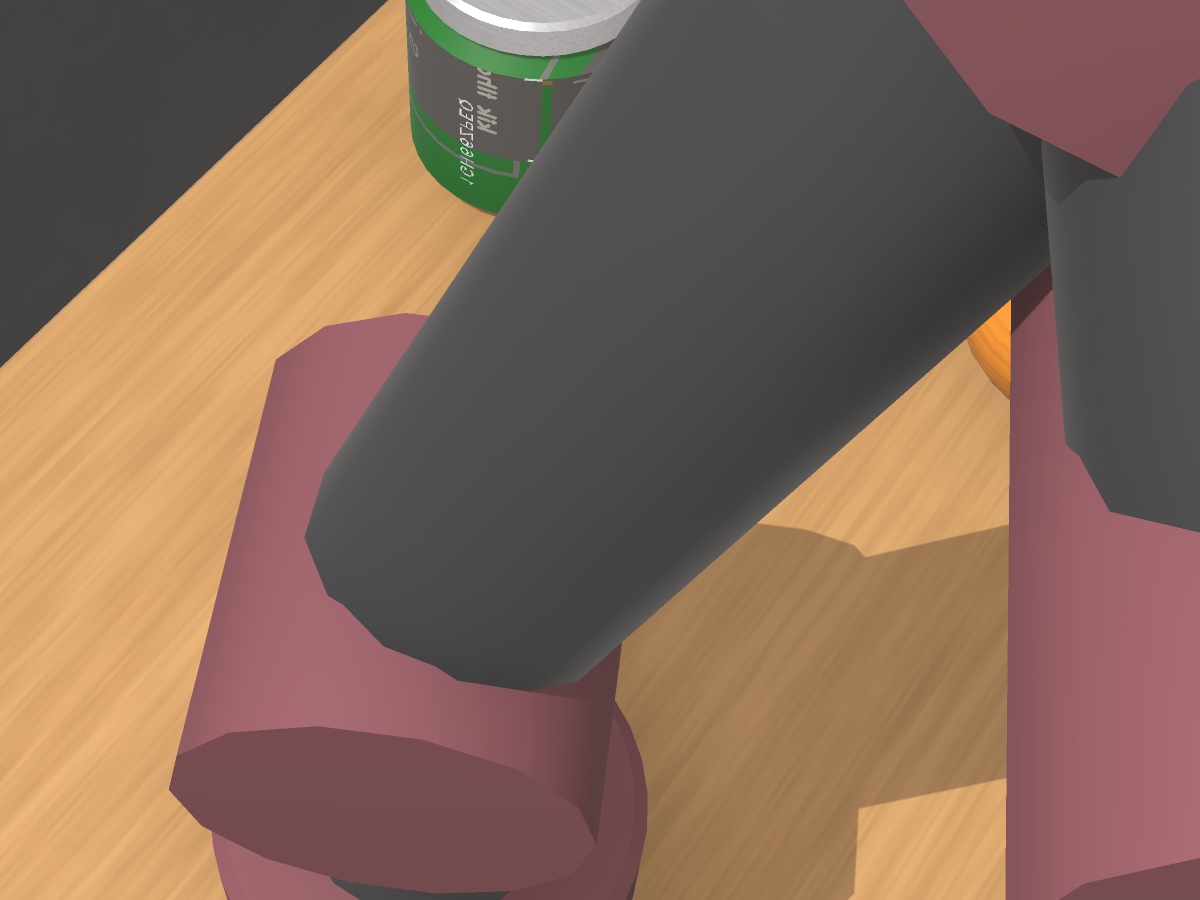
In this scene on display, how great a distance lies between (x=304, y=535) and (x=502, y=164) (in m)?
0.282

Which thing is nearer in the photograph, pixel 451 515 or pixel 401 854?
pixel 451 515

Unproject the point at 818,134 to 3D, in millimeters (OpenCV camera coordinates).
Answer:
(28, -41, 251)

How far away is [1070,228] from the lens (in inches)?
9.33

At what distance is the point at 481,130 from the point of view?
0.658 meters

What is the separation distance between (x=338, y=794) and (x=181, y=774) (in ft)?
0.111

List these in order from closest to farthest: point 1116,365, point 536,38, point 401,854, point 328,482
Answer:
point 1116,365, point 328,482, point 401,854, point 536,38

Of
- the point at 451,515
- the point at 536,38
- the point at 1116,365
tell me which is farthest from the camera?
the point at 536,38

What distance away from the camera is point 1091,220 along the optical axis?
22.9cm

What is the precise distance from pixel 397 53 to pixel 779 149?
0.503m

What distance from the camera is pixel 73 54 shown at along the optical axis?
0.991 metres

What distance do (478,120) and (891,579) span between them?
20.5 cm

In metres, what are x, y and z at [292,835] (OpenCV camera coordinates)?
(-0.069, 0.087, 0.440)

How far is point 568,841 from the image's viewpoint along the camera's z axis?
423 millimetres

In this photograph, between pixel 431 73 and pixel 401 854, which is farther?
pixel 431 73

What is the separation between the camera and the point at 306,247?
68.8 centimetres

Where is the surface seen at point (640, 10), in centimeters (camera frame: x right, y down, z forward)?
(0.6, -6.5, 28.9)

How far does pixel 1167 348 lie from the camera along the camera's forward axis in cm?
22.6

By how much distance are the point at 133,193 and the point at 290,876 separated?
0.656 meters

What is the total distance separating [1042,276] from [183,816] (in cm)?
37.4

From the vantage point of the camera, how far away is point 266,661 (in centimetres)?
39.9

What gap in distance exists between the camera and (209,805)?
43.0cm
